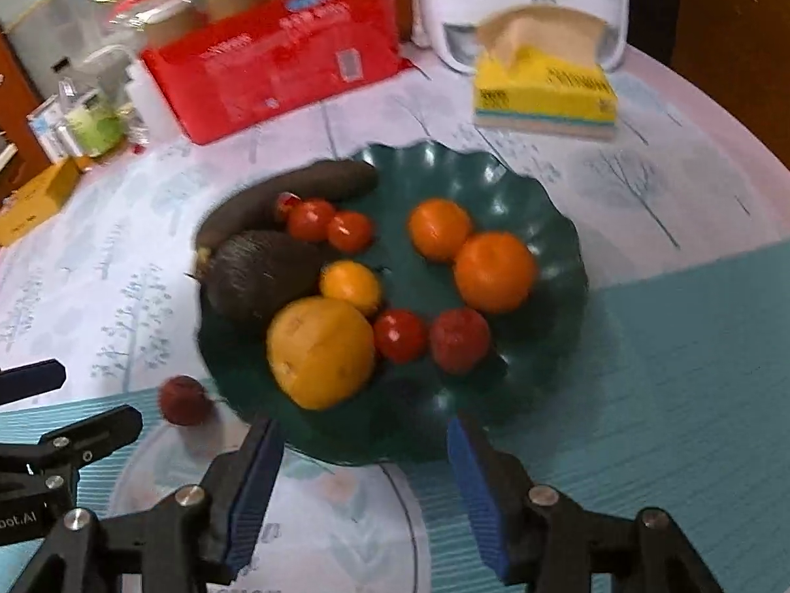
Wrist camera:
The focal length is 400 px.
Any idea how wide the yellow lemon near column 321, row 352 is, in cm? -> roughly 5.5 centimeters
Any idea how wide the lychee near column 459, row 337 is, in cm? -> roughly 3.3 centimeters
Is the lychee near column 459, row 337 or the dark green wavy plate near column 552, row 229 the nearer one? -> The lychee, by the look of it.
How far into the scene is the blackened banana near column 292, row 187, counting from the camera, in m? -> That's 0.268 meters.
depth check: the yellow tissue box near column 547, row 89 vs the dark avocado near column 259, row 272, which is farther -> Farther: the yellow tissue box
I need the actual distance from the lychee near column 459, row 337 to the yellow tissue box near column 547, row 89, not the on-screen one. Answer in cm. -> About 25.0 centimeters apart.
